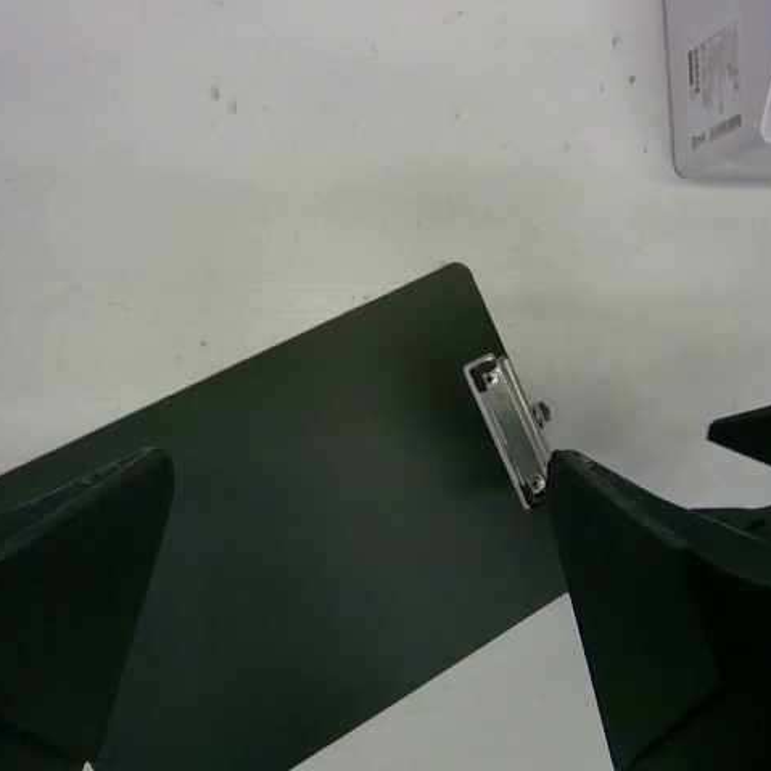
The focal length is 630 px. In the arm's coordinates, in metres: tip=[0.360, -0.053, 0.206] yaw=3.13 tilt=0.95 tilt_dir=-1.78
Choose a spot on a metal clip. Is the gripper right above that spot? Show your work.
Metal clip: pixel (515, 420)
Going straight down, the gripper lands at: (273, 436)
Gap right in the image ≈ 0.149 m
Gap up in the image ≈ 0.008 m
Image right, in the arm's axes = (cos(yaw), sin(yaw)) = (cos(3.13), sin(3.13)) = (-1.000, 0.012)
Image up, in the arm's axes = (-sin(yaw), cos(yaw)) = (-0.012, -1.000)
Move = gap right × image right + gap up × image up = 0.149 × (-1.000, 0.012) + 0.008 × (-0.012, -1.000) = (-0.149, -0.006) m
Goal = tip + move = (0.360, -0.053) + (-0.149, -0.006) = (0.211, -0.059) m
Length of the move = √((-0.149)² + (-0.006)²) = 0.149 m
Lined up (within 0.02 m)? 0.149 ≥ 0.02, so no
